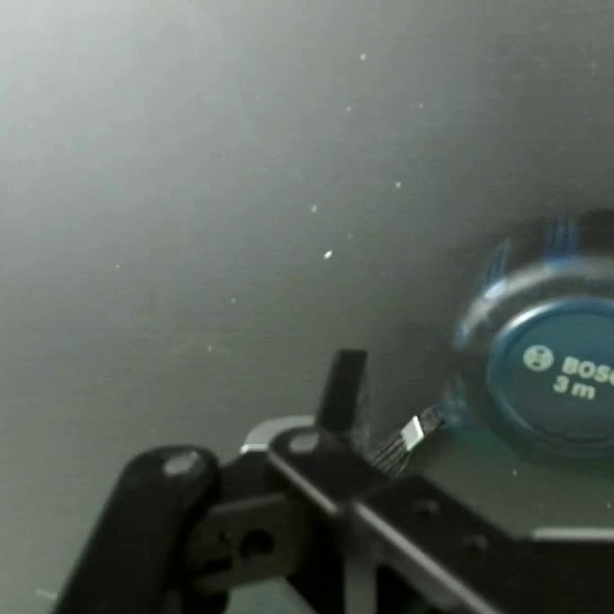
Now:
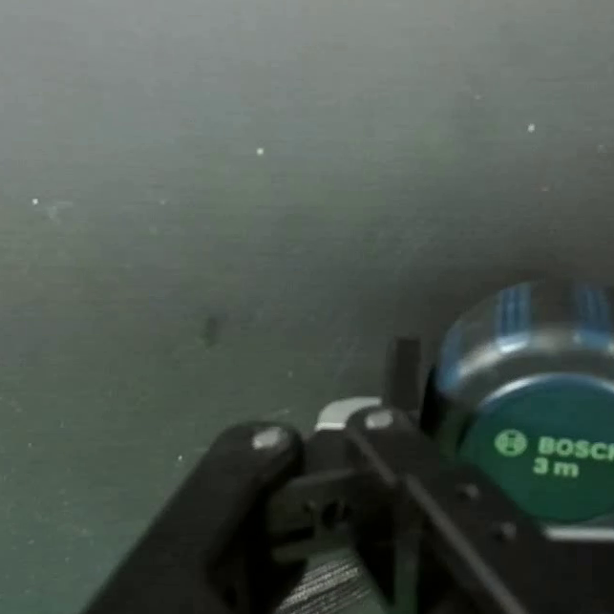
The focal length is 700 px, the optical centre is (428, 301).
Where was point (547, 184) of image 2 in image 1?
[541, 501]
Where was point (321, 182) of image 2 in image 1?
hidden
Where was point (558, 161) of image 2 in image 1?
[542, 487]
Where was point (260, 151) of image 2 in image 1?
hidden
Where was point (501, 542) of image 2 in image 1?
on the gripper
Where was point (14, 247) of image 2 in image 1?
out of view
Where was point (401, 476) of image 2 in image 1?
on the gripper
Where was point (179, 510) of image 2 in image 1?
on the gripper
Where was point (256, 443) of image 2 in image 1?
on the gripper
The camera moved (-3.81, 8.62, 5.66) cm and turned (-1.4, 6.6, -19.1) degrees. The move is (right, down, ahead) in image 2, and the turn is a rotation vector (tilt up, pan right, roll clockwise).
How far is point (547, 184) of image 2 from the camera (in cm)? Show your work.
Match in image 1: (541, 501)
Lens distortion: small
With the camera's turn undone = (541, 501) rotated by (1.4, -6.6, 19.1) degrees = (393, 494)
Disparity in y = 494 - 184 = 310 px
Pixels from centre = 494 - 301 = 193 px
Depth = (focal length * move down - pixels from centre * move ahead) / disparity = (700 * 8.62 - 193 * 5.66) / 310 = (6034 - 1092.38) / 310 = 4941.62 / 310 = 15.9 cm
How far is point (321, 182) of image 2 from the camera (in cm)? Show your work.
Match in image 1: hidden, so can't triangulate
Depth by eye ≈ 17.0 cm
